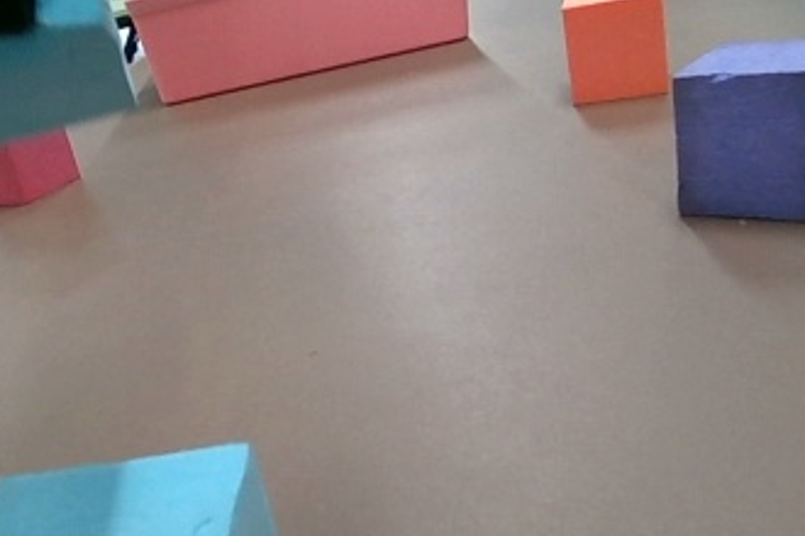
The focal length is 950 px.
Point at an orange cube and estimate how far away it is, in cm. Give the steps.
Location: (615, 23)
Edges: (566, 46), (663, 36)
Size in pixels = sqrt((663 - 566)^2 + (46 - 36)^2) = 98 px
Physical size: about 5.9 cm
Distance = focal length * physical size / size in pixels = 950 * 5.9 / 98 = 57.2 cm
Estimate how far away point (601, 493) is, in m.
0.259
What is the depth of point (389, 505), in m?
0.275
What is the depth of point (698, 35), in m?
0.720
